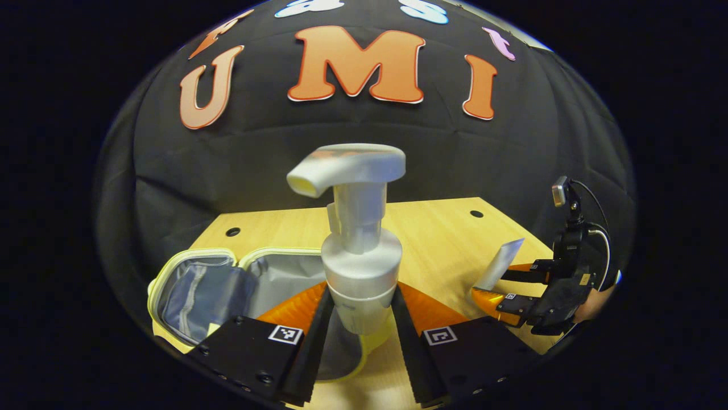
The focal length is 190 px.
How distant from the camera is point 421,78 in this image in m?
0.409

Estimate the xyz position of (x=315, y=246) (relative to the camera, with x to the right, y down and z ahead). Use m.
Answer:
(-0.134, 0.122, 0.487)

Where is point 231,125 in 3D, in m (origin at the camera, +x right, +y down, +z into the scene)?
(-0.404, -0.290, 0.395)

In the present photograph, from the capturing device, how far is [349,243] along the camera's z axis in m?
0.092

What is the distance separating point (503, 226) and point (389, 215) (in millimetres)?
463

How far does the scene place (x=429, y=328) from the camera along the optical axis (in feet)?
0.233

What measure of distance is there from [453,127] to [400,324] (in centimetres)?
66.1

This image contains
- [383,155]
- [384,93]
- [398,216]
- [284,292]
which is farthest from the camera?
[398,216]

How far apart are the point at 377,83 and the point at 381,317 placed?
587 mm

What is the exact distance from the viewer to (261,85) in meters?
0.338

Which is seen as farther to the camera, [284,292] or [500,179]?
[500,179]

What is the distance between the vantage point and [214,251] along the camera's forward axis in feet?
1.052

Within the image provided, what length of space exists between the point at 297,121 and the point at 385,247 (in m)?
0.512

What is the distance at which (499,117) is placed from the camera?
488 mm

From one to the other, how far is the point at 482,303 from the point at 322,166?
300mm

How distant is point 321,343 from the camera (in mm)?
72

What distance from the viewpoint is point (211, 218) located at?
0.580 m

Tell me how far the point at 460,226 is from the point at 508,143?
0.504m

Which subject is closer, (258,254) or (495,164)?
(258,254)

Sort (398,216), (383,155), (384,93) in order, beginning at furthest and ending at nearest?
1. (398,216)
2. (384,93)
3. (383,155)

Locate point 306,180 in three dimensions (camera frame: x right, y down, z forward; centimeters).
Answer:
(-2.0, -1.1, 6.0)

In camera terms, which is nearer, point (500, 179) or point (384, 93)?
point (384, 93)

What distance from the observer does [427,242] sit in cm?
48.6
